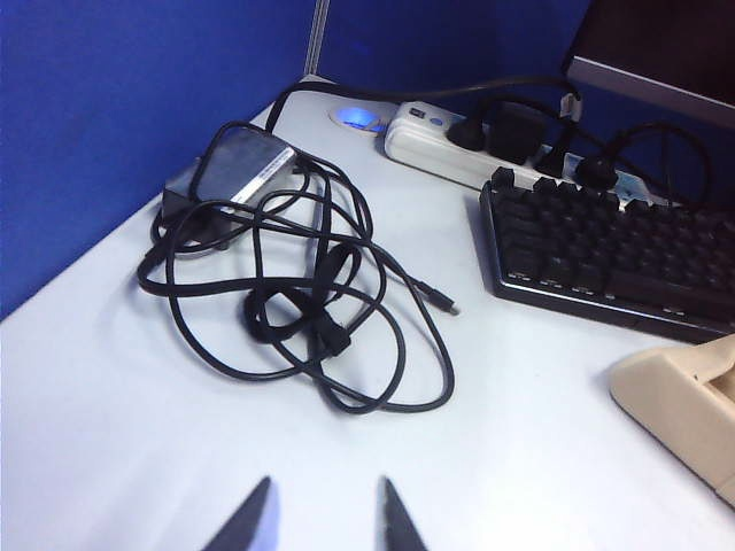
From the camera's point of view, which is nearer: the power strip at pixel (430, 142) or the keyboard at pixel (610, 247)?
The keyboard.
Point (136, 427) is how far from the camera? Roughly is fine. Say it as you would aloud.
Twenty-three centimetres.
How far is point (242, 210) from where the picture was taken? Roughly is fine. Say it as you would aloud.
Thirty-two centimetres.
Estimate the distance from the camera to point (374, 66). Roughly is fine. Say it as you would aloud.
Sixty-two centimetres.
Kindly provide the distance between point (323, 194) and the keyboard at pixel (610, 247). Roughly is fine. Say it as you would aloud.
Twenty-two centimetres.
Which of these is closer to the viewer: point (472, 177) or point (694, 106)?
Point (694, 106).
Please tell me whether point (323, 194) or point (10, 229) is farther from the camera.
Point (323, 194).
how far apart the power strip at pixel (430, 142) and point (472, 177)
Roughly is fine. Say it as you would aloud.
Five centimetres.
